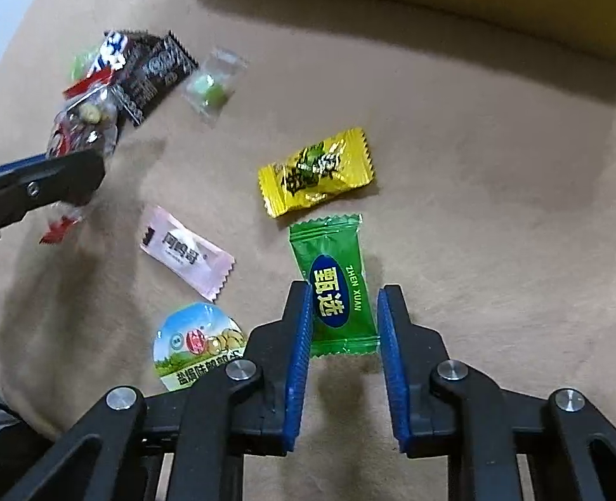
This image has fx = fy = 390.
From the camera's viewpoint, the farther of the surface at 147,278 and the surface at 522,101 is the surface at 147,278.
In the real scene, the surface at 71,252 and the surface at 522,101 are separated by 24.5 cm, point to point.
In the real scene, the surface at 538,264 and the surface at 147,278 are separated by 17.1 cm, point to point.
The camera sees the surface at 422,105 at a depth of 14.9 cm.
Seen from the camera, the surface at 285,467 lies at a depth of 14.7 cm.
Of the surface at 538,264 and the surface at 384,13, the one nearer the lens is the surface at 538,264.
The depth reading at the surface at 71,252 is 20.0 cm.
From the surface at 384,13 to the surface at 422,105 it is 5.6 cm.
